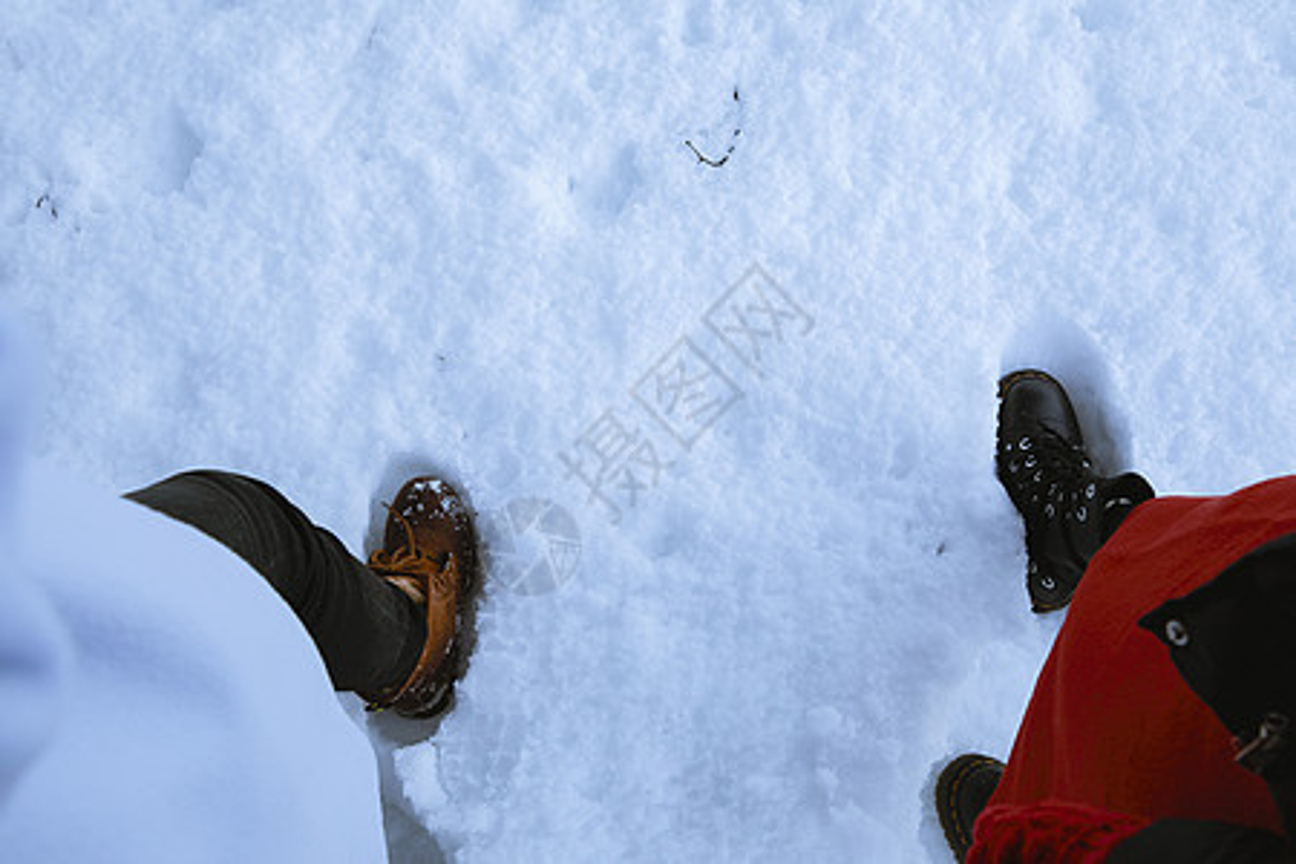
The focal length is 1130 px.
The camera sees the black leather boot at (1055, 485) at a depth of 1.30 m.
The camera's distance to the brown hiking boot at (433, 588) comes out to 1.27 m.
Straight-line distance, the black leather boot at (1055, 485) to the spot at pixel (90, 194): 1.25 m.
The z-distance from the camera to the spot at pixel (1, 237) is 1.46 m.
